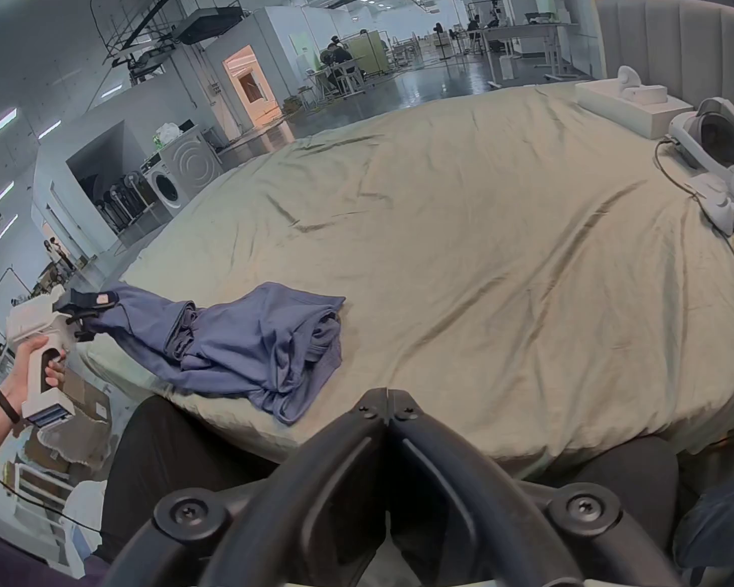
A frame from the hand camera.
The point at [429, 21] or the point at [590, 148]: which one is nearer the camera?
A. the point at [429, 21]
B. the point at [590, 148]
B

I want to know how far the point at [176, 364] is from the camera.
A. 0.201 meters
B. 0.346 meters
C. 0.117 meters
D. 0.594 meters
B

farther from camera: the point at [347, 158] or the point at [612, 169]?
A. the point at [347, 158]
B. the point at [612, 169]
A

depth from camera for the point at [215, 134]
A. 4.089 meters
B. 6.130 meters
B

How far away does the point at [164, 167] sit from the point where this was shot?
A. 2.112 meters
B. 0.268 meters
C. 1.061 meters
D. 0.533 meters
A

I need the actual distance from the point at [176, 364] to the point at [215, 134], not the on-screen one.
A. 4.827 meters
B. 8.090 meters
B

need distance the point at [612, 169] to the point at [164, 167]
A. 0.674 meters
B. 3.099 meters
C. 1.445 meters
B

